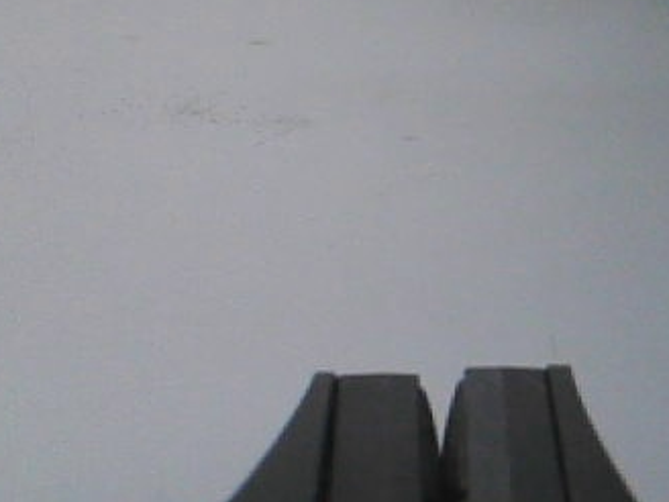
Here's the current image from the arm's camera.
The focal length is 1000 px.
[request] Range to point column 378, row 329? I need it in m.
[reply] 1.625 m or so.
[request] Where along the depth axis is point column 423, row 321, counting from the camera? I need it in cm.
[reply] The camera is 164.3 cm from point column 423, row 321.
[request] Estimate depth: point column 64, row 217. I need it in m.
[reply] 1.961 m or so.
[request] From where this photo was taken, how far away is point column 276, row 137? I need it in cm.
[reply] 223.9 cm, roughly.
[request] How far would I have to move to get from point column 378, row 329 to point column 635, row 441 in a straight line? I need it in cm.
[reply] ~44.3 cm
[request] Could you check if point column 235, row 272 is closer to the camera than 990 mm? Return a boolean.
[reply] False
